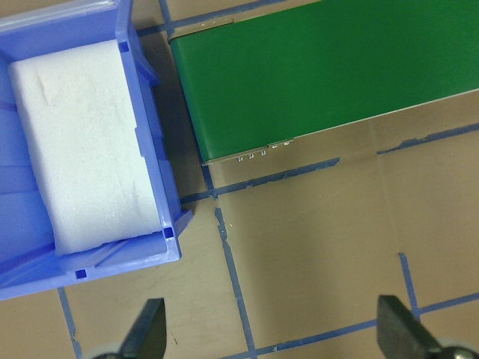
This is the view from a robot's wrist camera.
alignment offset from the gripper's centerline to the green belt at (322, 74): right by 8.5 centimeters, then up by 15.7 centimeters
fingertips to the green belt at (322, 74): 32.6 centimeters
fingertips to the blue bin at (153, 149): 23.3 centimeters
